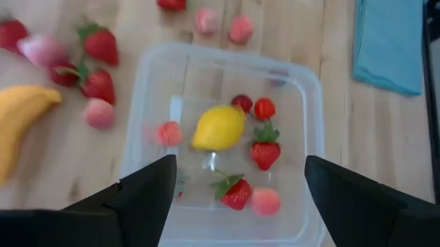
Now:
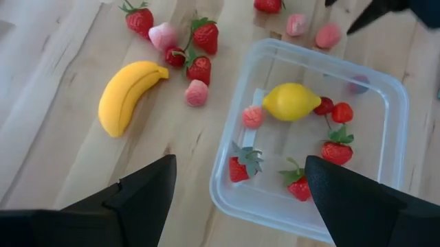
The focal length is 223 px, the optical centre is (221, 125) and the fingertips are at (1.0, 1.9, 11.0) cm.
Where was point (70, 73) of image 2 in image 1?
out of view
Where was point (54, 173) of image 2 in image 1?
out of view
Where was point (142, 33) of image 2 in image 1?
[15, 51]
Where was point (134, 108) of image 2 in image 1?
[20, 144]
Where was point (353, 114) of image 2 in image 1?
[275, 108]
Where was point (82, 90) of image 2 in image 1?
out of view
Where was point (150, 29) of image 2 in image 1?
[22, 45]
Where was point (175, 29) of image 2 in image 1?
[60, 41]
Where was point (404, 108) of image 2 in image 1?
[318, 96]
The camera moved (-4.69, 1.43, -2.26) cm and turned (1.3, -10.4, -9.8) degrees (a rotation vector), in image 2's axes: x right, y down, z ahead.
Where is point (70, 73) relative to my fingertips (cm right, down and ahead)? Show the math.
Same point in image 1: out of view, so can't triangulate
Estimated depth ≈ 26.0 cm
Right of the camera ≈ -17.9 cm
Down from the camera ≈ -6.1 cm
Offset = (right, down, depth) − fingertips = (-17.9, -6.1, 26.0) − (1.0, 1.9, 11.0) = (-18.9, -8.0, 15.0) cm
Between the fingers? no
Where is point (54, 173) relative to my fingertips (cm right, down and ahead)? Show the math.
Same point in image 1: out of view, so can't triangulate
Estimated depth ≈ 23.8 cm
Right of the camera ≈ -18.1 cm
Down from the camera ≈ 5.2 cm
Offset = (right, down, depth) − fingertips = (-18.1, 5.2, 23.8) − (1.0, 1.9, 11.0) = (-19.1, 3.3, 12.8) cm
Between the fingers? no
